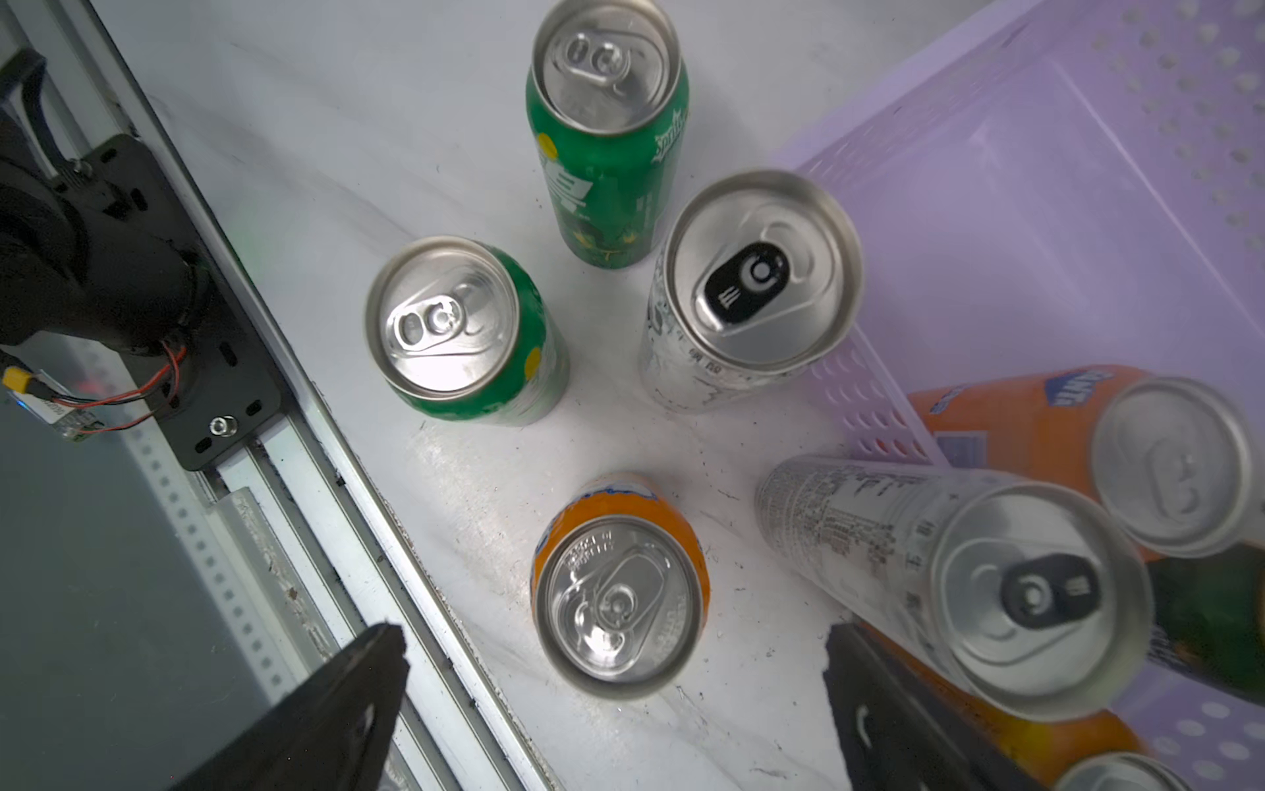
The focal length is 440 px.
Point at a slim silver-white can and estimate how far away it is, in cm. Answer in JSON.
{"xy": [758, 270], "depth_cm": 12.1}
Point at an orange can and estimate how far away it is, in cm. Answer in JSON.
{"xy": [621, 591], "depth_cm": 14.2}
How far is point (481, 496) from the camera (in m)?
0.260
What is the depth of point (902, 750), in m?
0.074
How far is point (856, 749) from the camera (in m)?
0.084
